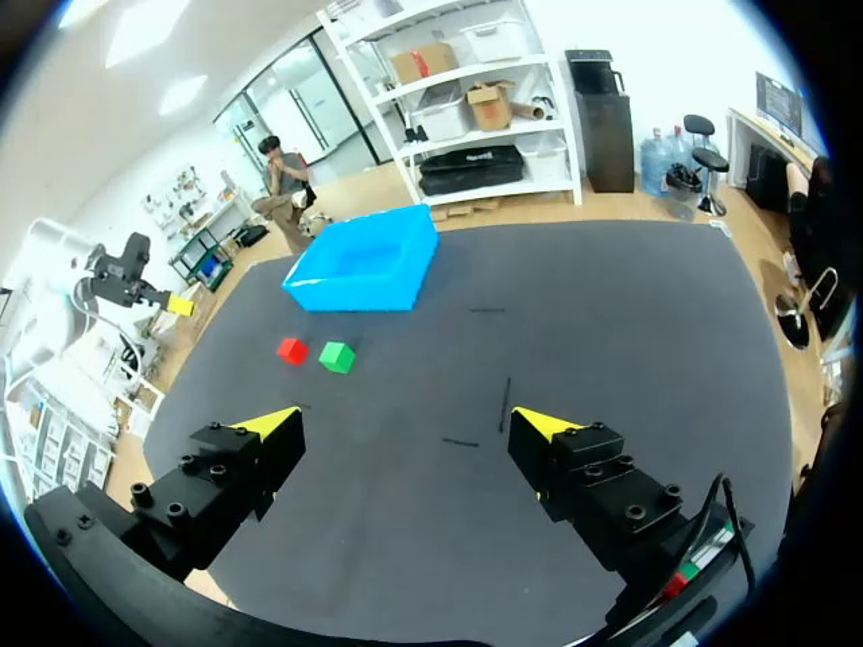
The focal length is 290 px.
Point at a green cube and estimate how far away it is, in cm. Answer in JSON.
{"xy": [337, 356], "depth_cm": 35.1}
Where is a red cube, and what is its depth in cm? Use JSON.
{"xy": [291, 349], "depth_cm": 39.8}
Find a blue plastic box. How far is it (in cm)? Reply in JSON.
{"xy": [367, 263], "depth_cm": 51.4}
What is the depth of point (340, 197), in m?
3.097
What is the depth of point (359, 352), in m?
0.382
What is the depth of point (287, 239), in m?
2.248
